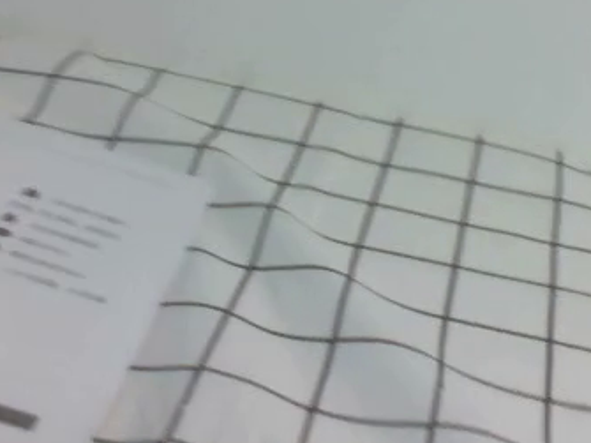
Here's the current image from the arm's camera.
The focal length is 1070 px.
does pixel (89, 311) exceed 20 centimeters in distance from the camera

Yes

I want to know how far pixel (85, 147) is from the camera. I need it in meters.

Looks like 0.534 meters.

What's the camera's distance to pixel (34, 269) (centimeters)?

Looks like 45.4 centimeters.

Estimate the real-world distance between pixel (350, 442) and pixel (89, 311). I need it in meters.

About 0.119 meters, straight-line.

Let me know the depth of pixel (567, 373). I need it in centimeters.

I'd say 45.1 centimeters.

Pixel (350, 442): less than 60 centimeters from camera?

Yes

